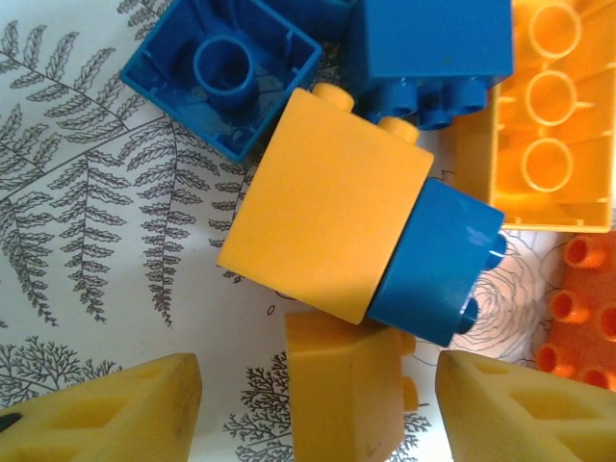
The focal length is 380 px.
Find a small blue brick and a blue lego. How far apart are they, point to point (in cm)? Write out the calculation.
Small blue brick: pixel (426, 58), depth ≈ 7.6 cm
Blue lego: pixel (449, 243), depth ≈ 7.8 cm
Difference in the image plane ≈ 3.8 cm
Depth difference = 7.8 - 7.6 = 0.2 cm
Straight-line distance = sqrt(difference in the image plane^2 + depth difference^2) = sqrt(3.8^2 + 0.2^2) = 3.8 cm
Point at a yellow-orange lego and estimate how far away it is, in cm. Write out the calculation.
Pixel: (320, 223)
Opposite edges: (287, 293), (365, 121)
Size in the image = sqrt((365 - 287)^2 + (293 - 121)^2) = 189 px
True size ≈ 3.7 cm
Depth = focal length * true size / size in the image = 380 * 3.7 / 189 = 7.4 cm
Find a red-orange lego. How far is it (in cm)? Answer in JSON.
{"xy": [578, 351], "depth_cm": 10.1}
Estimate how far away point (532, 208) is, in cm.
9.2
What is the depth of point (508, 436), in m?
0.062
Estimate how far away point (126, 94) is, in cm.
10.0
